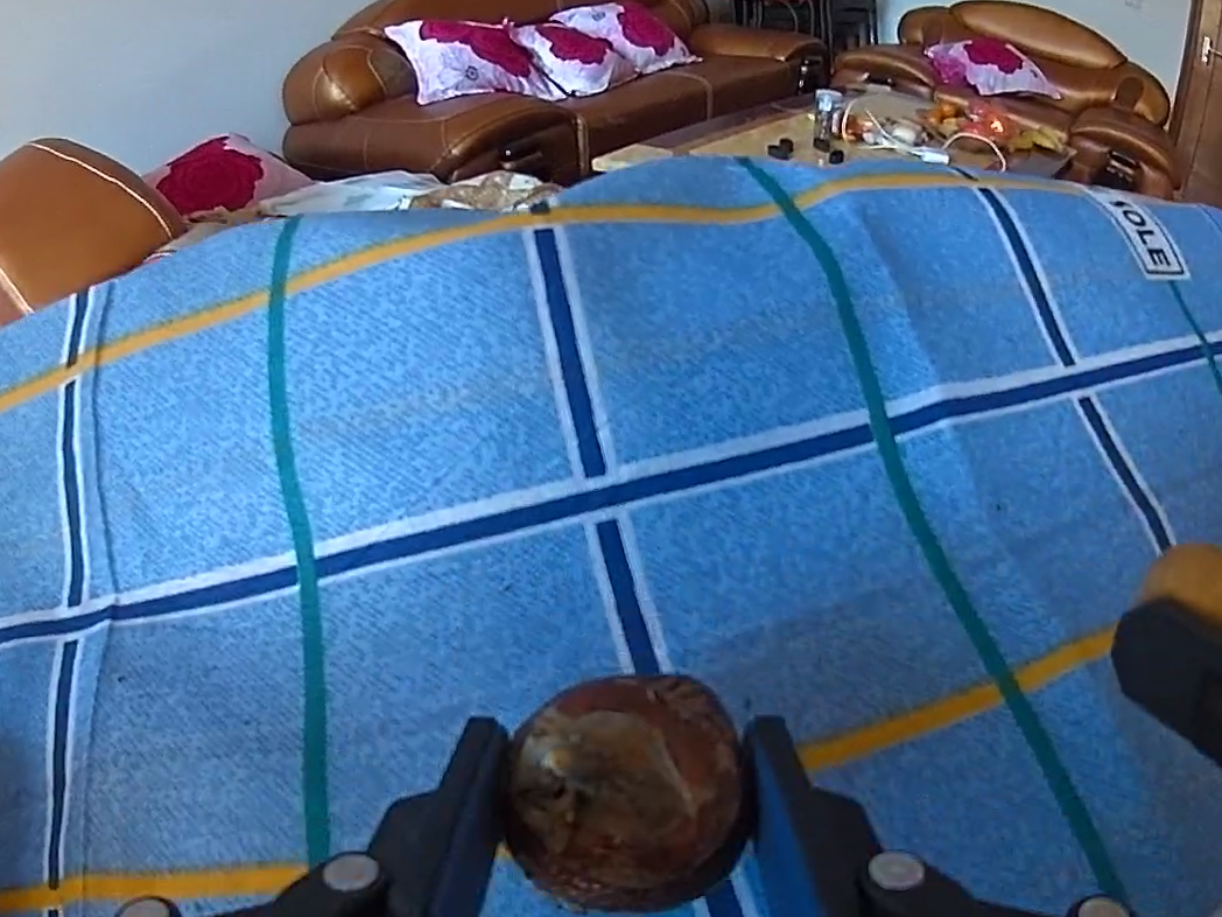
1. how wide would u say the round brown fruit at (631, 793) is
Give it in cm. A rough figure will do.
4cm.
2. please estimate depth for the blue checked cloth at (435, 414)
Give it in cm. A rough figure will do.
17cm.
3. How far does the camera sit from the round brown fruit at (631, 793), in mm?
99mm.
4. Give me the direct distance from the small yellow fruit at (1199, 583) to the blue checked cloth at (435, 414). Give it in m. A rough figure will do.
0.17m.
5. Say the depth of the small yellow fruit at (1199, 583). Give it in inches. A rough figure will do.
4in.
